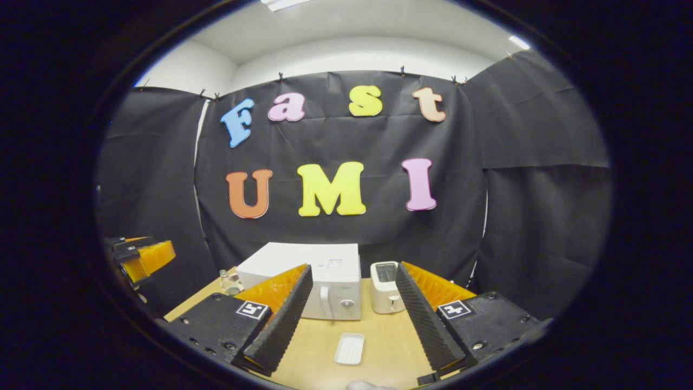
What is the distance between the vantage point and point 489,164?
712mm

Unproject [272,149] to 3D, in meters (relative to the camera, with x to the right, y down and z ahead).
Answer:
(-0.421, -0.314, 0.854)

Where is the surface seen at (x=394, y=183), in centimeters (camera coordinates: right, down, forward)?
(23.9, -9.2, 85.8)

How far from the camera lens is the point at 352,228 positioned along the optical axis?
886 millimetres

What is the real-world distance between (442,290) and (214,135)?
131.7cm

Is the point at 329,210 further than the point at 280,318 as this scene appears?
Yes

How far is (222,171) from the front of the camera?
84.6 cm

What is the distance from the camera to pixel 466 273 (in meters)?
0.82

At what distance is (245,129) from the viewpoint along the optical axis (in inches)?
32.68

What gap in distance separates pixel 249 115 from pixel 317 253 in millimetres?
981

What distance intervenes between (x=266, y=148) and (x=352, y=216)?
640 millimetres

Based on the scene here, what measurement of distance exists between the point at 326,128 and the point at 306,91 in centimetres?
33.9

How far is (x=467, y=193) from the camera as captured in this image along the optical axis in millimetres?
805

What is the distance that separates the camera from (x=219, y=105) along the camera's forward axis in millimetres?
789

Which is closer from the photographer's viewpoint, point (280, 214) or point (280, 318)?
point (280, 318)

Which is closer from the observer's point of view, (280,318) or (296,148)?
(280,318)

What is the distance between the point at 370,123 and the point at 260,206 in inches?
30.75

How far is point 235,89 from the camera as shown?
0.80 m

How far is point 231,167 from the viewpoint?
850mm

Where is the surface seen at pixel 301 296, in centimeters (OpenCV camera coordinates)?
(-3.4, 7.9, 10.3)

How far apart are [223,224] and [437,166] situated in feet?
4.26
